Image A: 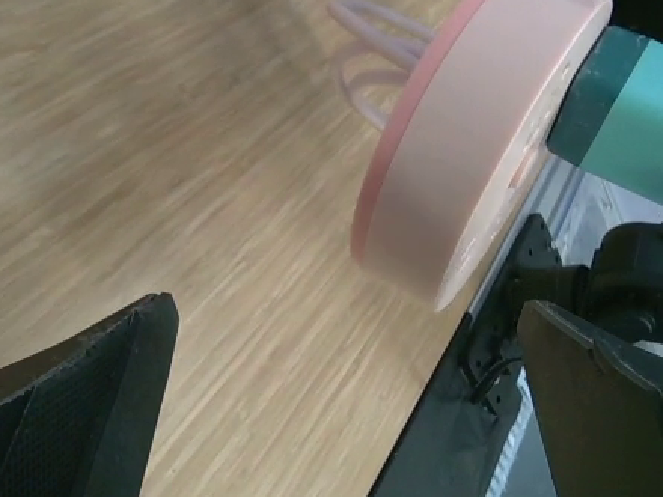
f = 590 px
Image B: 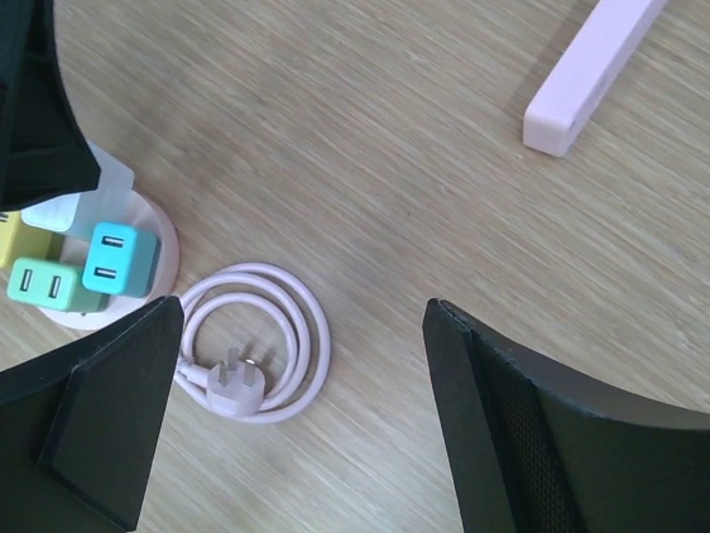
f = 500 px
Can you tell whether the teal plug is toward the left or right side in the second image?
left
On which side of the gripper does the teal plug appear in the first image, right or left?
right
